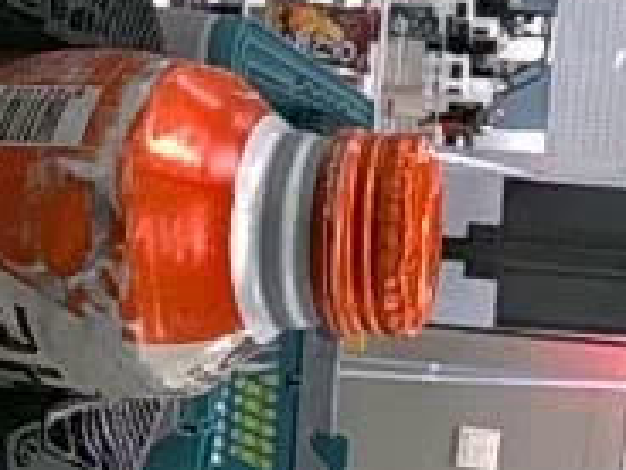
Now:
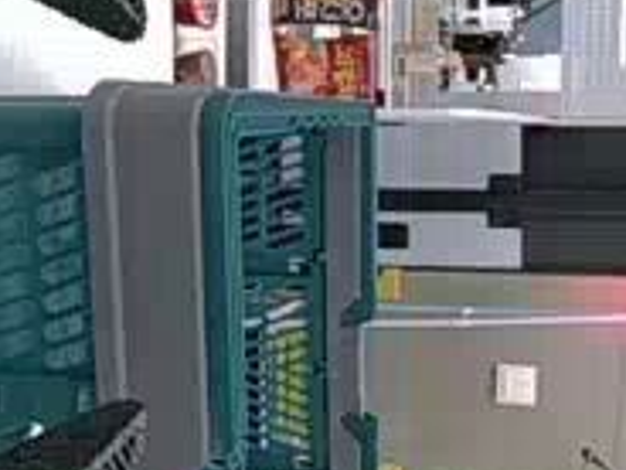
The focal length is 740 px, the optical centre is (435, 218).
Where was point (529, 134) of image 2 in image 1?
[510, 187]
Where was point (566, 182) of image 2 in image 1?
[545, 237]
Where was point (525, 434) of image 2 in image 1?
out of view
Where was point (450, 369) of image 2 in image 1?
[412, 428]
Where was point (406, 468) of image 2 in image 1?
out of view
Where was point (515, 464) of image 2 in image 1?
out of view
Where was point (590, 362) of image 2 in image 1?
[555, 430]
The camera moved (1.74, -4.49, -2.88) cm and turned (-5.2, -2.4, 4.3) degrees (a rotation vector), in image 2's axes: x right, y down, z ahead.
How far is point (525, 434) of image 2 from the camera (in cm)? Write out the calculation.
Match in image 1: out of view, so can't triangulate
Depth by eye ~ 234.0 cm
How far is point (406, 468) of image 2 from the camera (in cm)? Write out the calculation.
Match in image 1: out of view, so can't triangulate
Depth by eye ~ 240.4 cm
